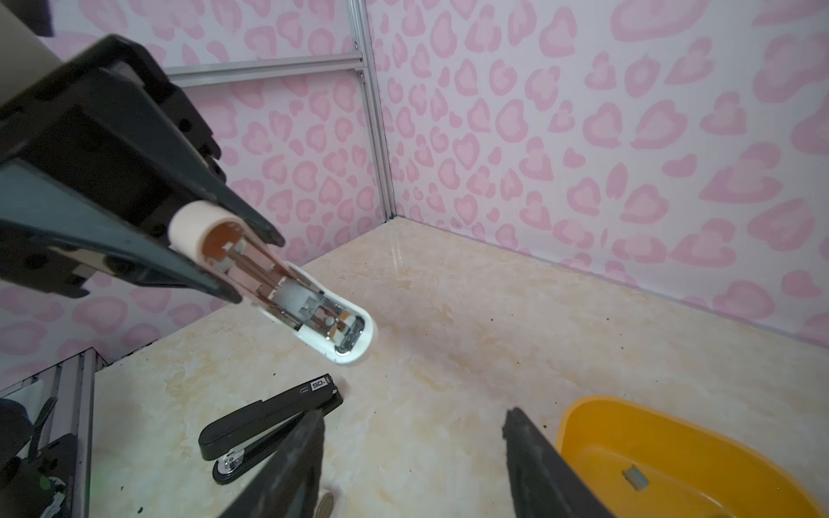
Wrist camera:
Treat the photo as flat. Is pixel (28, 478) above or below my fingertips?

Below.

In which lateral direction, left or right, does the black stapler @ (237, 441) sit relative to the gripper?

Left.

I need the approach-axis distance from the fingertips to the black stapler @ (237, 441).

13.8cm.

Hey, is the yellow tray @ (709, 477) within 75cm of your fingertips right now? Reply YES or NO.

YES.

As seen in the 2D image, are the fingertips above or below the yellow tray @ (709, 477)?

Above.

